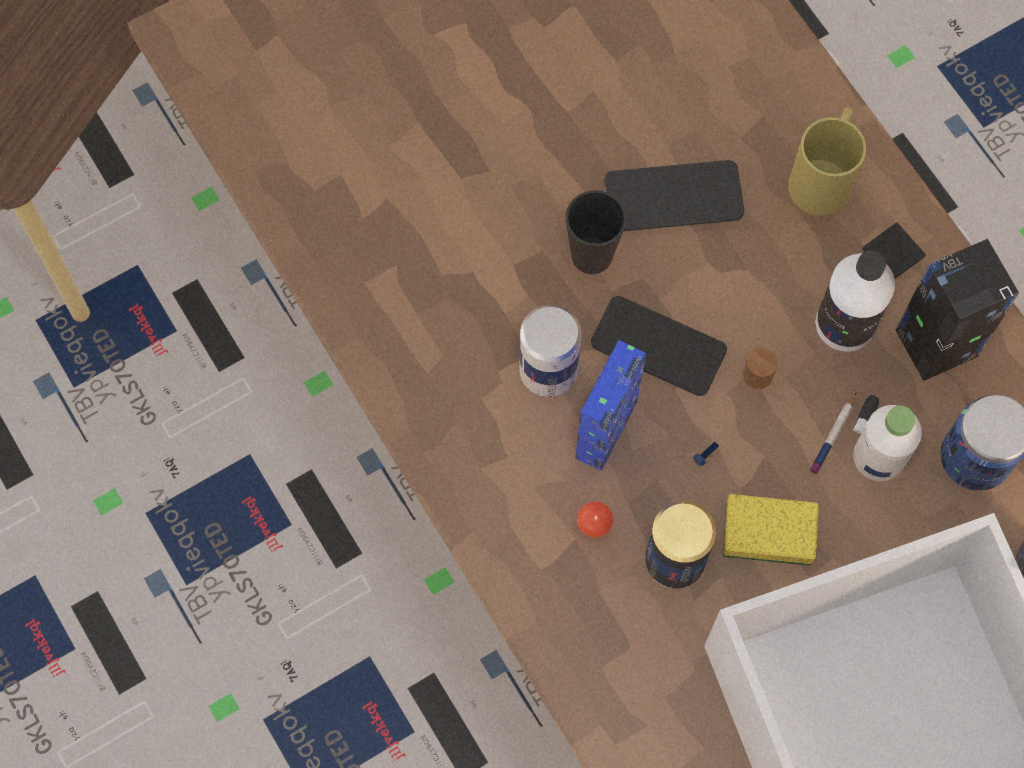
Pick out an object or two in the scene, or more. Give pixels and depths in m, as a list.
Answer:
- can [549,350]: 2.179 m
- mug [828,156]: 2.375 m

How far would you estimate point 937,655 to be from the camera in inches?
86.27

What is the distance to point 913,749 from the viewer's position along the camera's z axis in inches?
84.94

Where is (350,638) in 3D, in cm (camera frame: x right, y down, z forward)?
(-23.8, 37.6, 300.2)

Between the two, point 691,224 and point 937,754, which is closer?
point 937,754

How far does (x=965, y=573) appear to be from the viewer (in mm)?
2195

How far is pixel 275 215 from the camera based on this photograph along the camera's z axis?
93.06 inches

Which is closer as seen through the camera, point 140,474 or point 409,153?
point 409,153

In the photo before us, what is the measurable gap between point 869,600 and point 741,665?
0.25 m

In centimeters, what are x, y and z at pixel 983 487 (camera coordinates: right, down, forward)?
(51.9, 11.4, 223.9)

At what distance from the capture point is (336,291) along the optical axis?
2332 mm

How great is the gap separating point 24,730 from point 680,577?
122.3cm

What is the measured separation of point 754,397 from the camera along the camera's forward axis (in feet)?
7.52

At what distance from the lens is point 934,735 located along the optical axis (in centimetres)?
216.2

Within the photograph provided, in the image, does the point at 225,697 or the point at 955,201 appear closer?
the point at 225,697

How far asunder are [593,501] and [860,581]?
0.999 ft

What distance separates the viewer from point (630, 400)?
7.230 ft

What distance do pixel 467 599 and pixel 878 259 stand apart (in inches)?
42.39
